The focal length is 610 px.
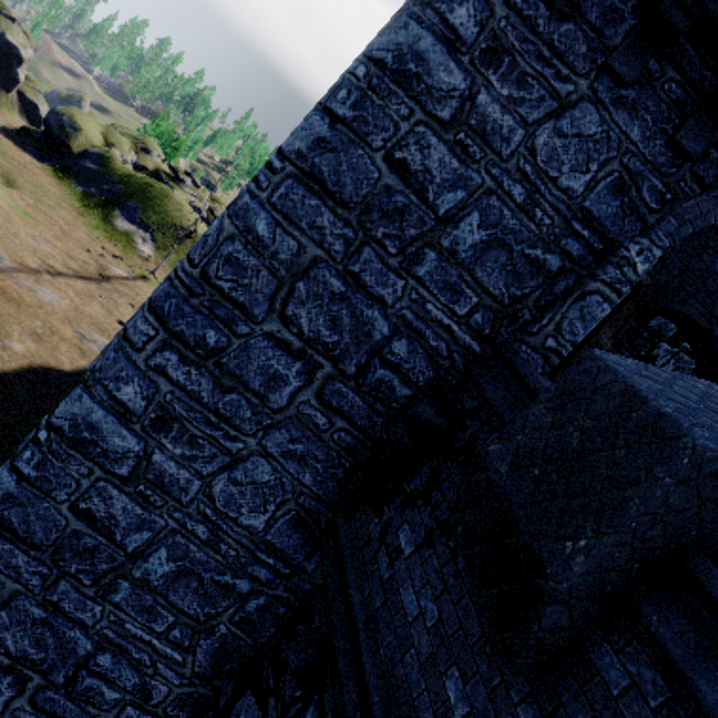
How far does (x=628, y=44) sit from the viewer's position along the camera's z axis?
5.31 meters

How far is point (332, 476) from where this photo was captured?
6.77 metres

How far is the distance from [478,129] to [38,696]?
26.1 ft

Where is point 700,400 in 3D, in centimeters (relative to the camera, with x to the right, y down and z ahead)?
(241, 29, 403)

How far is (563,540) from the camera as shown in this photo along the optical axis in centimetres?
360

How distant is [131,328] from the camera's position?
651 cm

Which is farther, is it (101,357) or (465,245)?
(101,357)

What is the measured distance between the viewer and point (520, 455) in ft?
14.1

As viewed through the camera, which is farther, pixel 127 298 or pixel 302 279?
pixel 127 298

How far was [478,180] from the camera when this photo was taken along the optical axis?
230 inches

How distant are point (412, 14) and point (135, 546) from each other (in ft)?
20.4

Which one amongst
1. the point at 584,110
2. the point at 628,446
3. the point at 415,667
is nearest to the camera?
the point at 628,446

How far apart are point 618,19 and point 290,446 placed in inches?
212

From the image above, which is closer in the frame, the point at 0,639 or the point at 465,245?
the point at 465,245

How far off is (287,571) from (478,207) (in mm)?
4533

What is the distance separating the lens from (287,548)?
7.03 meters

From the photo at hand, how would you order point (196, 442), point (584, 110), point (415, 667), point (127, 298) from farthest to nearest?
1. point (127, 298)
2. point (196, 442)
3. point (584, 110)
4. point (415, 667)

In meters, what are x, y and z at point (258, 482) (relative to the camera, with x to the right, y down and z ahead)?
(-1.04, 1.31, 6.82)

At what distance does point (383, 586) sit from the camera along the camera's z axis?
18.0ft

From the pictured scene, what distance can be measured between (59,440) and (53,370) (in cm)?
1435

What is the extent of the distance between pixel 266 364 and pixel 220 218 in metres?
1.56

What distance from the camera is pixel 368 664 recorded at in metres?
5.02

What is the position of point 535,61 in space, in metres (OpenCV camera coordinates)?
(1.70, -2.86, 5.50)
